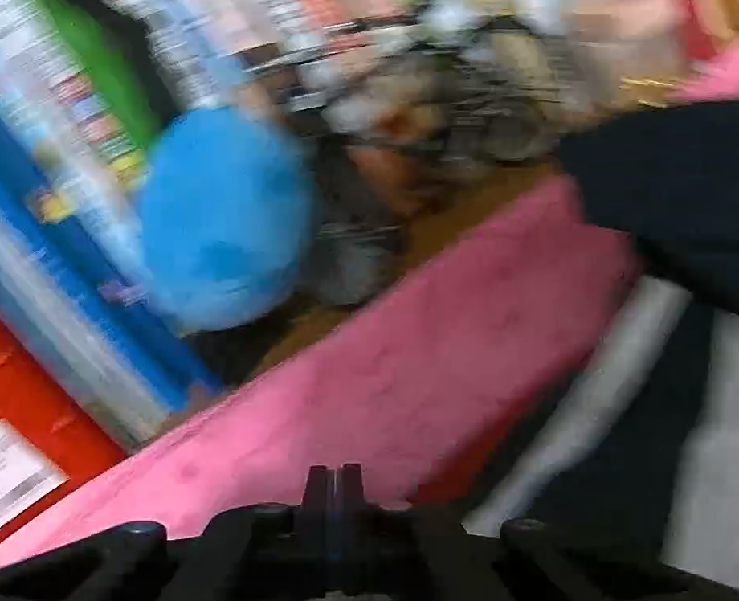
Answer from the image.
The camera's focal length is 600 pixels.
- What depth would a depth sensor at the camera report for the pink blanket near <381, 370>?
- The photo places the pink blanket near <381, 370> at a depth of 7.2 in.
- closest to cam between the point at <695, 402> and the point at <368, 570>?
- Of the point at <695, 402> and the point at <368, 570>, the shallower in depth is the point at <368, 570>.
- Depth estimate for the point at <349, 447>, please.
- The distance from the camera to the point at <349, 447> comes out to 6.5 in.
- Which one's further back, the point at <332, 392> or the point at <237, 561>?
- Between the point at <237, 561> and the point at <332, 392>, the one that lies farther from the camera is the point at <332, 392>.
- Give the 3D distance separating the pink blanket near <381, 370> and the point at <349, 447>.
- Between the pink blanket near <381, 370> and the point at <349, 447>, the distance is 1.1 in.
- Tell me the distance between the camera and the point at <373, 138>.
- In this image, the depth of the point at <373, 138> is roughly 10.1 in.
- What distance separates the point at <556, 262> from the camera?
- In this image, the depth of the point at <556, 262> is roughly 7.0 in.
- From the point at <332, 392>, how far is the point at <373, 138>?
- The distance of the point at <332, 392> from the point at <373, 138> is about 4.8 in.
